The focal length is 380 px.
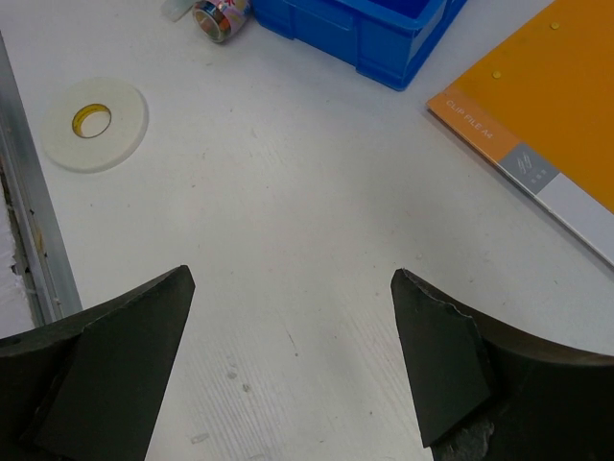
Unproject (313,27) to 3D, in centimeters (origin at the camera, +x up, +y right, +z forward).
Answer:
(20.5, 0.6, 36.6)

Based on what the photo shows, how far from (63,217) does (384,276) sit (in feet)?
1.01

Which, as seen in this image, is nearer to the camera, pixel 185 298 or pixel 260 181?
pixel 185 298

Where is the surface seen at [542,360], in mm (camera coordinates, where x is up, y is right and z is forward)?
(-21, 39, 62)

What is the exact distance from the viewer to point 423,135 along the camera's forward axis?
14.11 inches

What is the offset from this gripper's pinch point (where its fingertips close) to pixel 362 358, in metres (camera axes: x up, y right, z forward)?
(-0.082, 0.050, 0.152)

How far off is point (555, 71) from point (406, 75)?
0.473ft

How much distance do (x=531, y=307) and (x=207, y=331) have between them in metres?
0.27

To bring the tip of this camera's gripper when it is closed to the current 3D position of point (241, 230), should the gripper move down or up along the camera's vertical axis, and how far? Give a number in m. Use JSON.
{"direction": "up", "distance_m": 0.022}

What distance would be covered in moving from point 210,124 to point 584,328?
380 mm

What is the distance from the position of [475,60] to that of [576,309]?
0.26m

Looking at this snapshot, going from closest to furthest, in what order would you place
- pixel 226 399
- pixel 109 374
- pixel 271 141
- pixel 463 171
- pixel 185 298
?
1. pixel 109 374
2. pixel 185 298
3. pixel 226 399
4. pixel 463 171
5. pixel 271 141

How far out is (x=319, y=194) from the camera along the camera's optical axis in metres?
0.35

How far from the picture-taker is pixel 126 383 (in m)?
0.10

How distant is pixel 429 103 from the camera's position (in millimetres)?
351

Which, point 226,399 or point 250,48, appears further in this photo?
point 250,48

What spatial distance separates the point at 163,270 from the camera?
33.8 cm

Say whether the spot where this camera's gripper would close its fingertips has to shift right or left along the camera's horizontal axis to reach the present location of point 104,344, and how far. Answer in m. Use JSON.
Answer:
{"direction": "left", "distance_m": 0.041}

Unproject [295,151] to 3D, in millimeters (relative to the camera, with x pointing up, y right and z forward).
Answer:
(82, -12, 364)

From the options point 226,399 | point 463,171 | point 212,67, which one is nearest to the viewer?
point 226,399

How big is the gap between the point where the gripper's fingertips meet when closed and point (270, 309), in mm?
178

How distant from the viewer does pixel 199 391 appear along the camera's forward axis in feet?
1.00

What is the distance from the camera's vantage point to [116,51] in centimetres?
42.0

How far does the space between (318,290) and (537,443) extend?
26.2cm

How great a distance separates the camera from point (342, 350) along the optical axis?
305 millimetres

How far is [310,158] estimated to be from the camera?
360 mm

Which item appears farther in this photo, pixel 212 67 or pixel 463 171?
pixel 212 67
